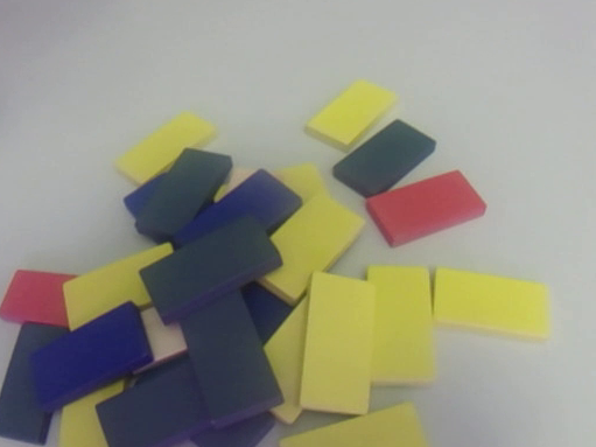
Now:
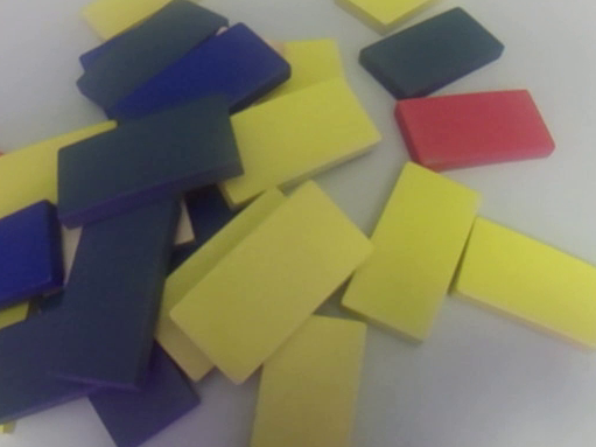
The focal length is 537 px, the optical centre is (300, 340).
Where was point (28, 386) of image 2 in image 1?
[140, 435]
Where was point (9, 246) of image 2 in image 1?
[104, 338]
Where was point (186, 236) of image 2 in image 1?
[248, 315]
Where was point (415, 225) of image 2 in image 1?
[398, 281]
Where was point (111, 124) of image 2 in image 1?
[168, 246]
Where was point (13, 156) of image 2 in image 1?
[88, 276]
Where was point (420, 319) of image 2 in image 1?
[415, 341]
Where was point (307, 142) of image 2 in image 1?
[312, 238]
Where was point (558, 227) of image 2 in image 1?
[499, 262]
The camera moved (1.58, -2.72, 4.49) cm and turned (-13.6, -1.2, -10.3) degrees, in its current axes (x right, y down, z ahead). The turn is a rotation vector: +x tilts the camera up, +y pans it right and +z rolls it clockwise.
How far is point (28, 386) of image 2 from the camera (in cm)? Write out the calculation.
Match in image 1: (140, 435)
Lens distortion: too large to triangulate
Depth ≈ 10.9 cm
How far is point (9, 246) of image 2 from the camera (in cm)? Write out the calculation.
Match in image 1: (104, 338)
Lens distortion: too large to triangulate
Depth ≈ 11.1 cm
